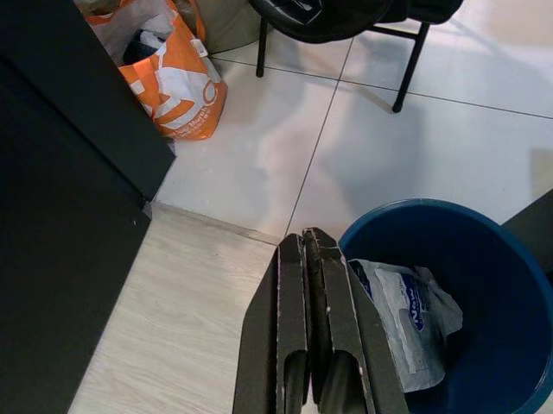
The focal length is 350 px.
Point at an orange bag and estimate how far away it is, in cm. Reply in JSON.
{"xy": [177, 85], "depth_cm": 77.0}
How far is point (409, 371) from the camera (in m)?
0.480
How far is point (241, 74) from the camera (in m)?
1.044
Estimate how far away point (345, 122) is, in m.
0.939
